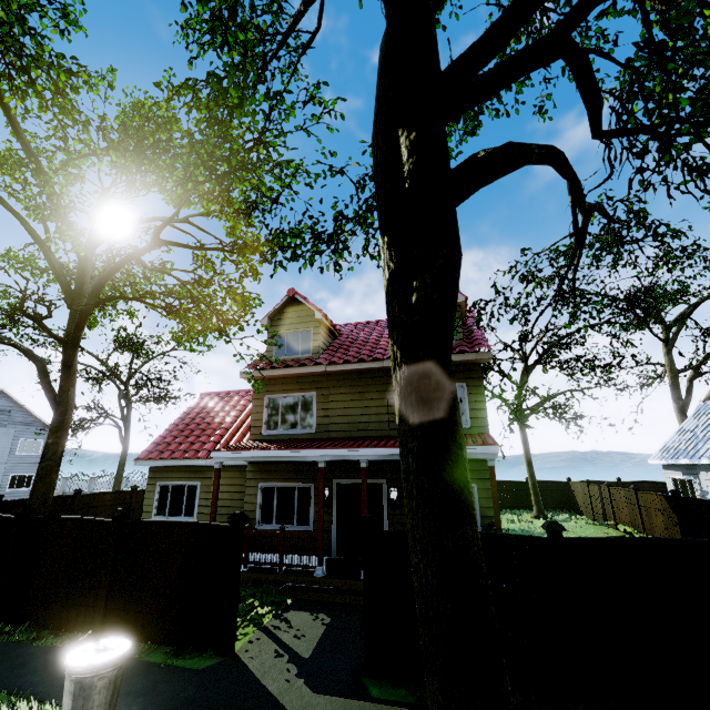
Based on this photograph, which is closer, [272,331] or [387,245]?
[387,245]

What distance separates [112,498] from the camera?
53.4ft

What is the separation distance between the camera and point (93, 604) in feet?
23.1

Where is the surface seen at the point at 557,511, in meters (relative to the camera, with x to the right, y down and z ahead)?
(12.62, 9.78, 22.12)

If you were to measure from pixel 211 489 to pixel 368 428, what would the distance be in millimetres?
6700

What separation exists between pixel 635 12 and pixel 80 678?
12427 millimetres

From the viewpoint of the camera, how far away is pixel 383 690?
16.9 feet

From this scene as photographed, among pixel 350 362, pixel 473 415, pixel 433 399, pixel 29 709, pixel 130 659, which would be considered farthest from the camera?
pixel 350 362

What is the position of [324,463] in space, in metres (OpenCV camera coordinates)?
(-0.84, 2.98, 9.77)

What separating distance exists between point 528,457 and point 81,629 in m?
21.0

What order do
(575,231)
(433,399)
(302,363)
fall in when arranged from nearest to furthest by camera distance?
1. (433,399)
2. (575,231)
3. (302,363)

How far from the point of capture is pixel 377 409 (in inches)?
458

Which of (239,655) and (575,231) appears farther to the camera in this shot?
(575,231)

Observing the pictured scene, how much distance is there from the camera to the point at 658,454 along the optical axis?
64.5ft

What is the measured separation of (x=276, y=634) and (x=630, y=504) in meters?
15.5

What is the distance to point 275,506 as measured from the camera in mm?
11656

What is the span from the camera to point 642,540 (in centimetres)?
507

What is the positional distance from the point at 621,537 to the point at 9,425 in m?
43.0

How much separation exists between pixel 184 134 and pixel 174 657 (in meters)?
10.6

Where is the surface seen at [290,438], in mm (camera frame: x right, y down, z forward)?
(-2218, 2863, 12133)

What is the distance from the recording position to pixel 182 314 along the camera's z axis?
51.1 ft

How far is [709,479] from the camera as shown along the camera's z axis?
16062 mm

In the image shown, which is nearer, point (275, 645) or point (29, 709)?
point (29, 709)
